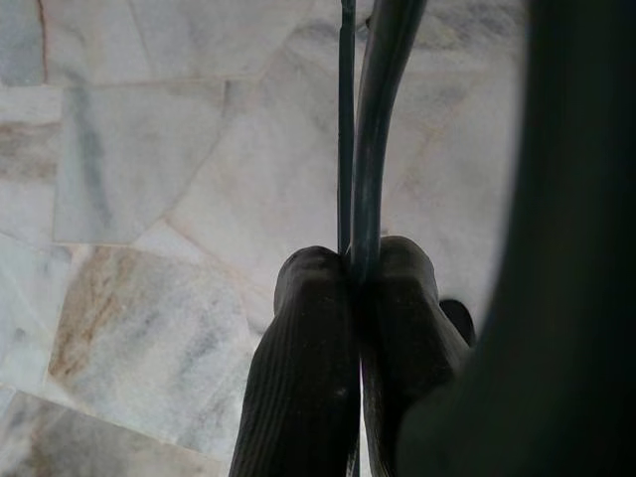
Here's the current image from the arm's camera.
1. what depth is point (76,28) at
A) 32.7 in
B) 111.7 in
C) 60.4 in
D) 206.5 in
A
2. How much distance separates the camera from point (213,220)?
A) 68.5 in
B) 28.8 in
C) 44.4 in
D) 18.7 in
B
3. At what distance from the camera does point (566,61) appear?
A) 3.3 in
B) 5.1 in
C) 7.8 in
A
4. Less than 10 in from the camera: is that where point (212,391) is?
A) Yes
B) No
B
